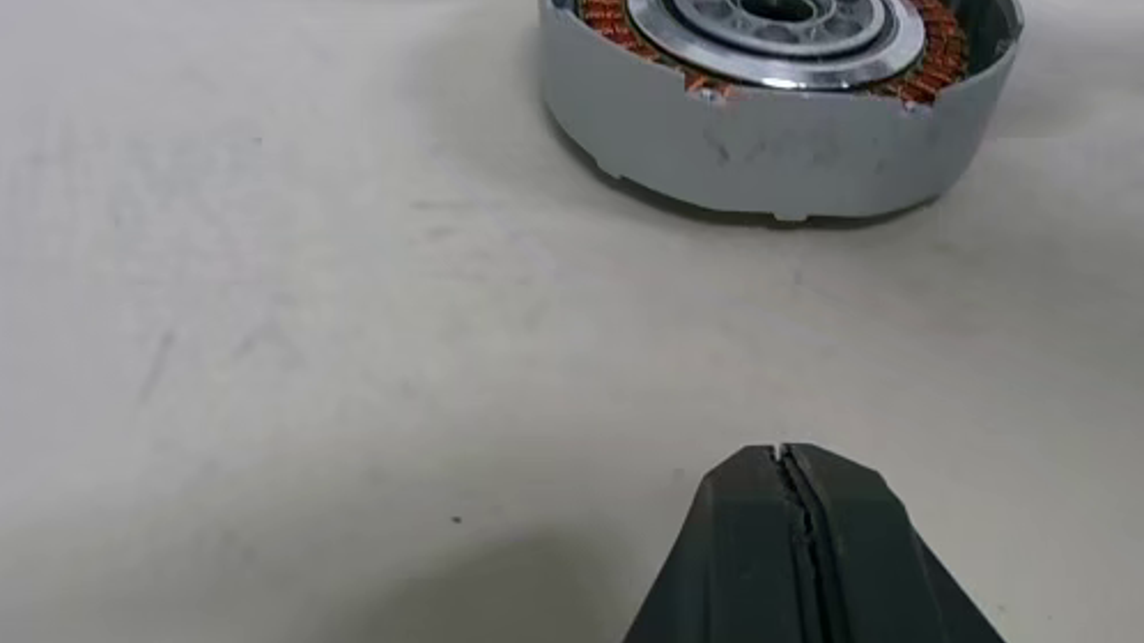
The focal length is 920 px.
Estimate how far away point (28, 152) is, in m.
0.167
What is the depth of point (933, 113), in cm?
15.9
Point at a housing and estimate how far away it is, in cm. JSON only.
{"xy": [750, 152], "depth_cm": 15.8}
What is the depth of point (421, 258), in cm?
15.8
